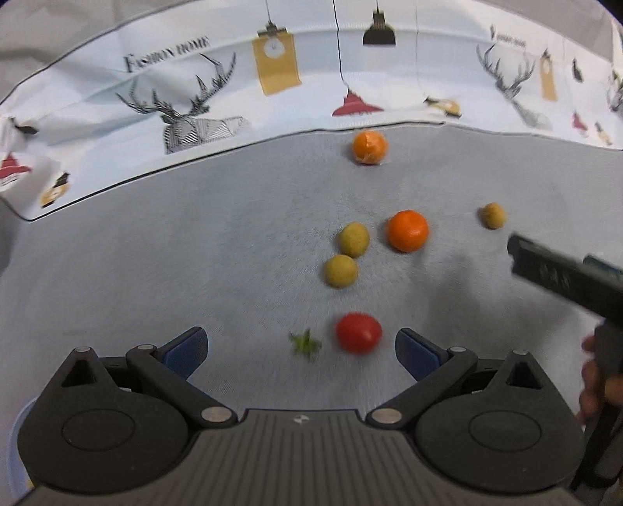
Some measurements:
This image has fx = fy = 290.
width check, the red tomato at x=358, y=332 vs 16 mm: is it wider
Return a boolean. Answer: True
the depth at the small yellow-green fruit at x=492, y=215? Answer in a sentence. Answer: Relative to the camera, the small yellow-green fruit at x=492, y=215 sits at a depth of 257 mm.
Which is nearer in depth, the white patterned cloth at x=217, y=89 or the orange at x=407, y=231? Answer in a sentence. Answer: Of the orange at x=407, y=231 and the white patterned cloth at x=217, y=89, the one nearer the lens is the orange.
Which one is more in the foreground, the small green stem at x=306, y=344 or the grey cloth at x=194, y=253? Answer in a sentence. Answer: Weighing the small green stem at x=306, y=344 against the grey cloth at x=194, y=253 for camera distance, the nearer is the small green stem.
